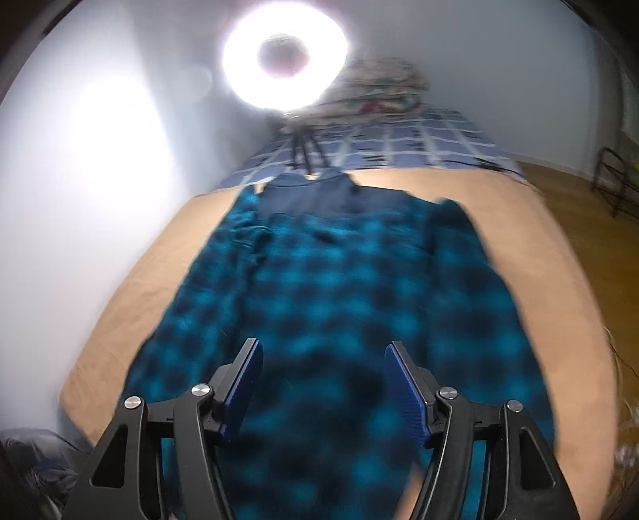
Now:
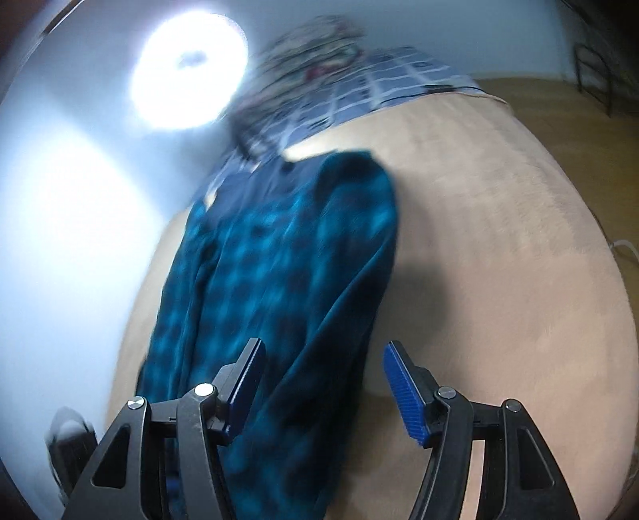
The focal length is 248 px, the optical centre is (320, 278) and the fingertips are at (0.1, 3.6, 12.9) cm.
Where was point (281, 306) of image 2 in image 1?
[366, 317]
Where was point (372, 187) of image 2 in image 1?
[467, 238]
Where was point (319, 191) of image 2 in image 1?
[405, 223]
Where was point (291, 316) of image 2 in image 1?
[376, 331]
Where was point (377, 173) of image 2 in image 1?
[469, 227]
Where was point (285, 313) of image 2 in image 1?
[371, 324]
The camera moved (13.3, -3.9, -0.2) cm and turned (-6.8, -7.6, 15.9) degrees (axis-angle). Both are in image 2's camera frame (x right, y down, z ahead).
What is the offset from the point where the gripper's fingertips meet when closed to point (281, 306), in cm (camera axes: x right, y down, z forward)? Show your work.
Same point in image 1: (366, 317)
Lens distortion: small
Without the rotation = (366, 317) rotated by (6.8, 7.6, -15.9) degrees = (405, 269)
Disparity in x = 405 - 281 = 124 px
Pixels from centre = 405 - 320 = 85 px
Depth = (focal length * move right - pixels from centre * move ahead) / disparity = (248 * 13.3 - 85 * (-0.2)) / 124 = (3298.4 - (-17)) / 124 = 3315.4 / 124 = 26.7 cm
Right of the camera = (x - centre x) * depth / focal length = (281 - 320) * 26.7 / 248 = -4.2 cm
Down from the camera = (y - centre y) * depth / focal length = (306 - 278) * 26.7 / 248 = 3.0 cm
Offset = (right, down, depth) - fingertips = (-4.2, 3.0, 26.7) - (0.1, 3.6, 12.9) = (-4.3, -0.6, 13.8) cm
Is that point where the fingertips would close? no
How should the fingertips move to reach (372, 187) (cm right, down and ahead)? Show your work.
Same point in image 1: (467, 238)
Lens distortion: too large to triangulate
Estimated depth ≈ 26.1 cm
Right of the camera ≈ 5.9 cm
Down from the camera ≈ -10.2 cm
Offset = (right, down, depth) - fingertips = (5.9, -10.2, 26.1) - (0.1, 3.6, 12.9) = (5.8, -13.8, 13.2) cm
Is that point where the fingertips would close? no
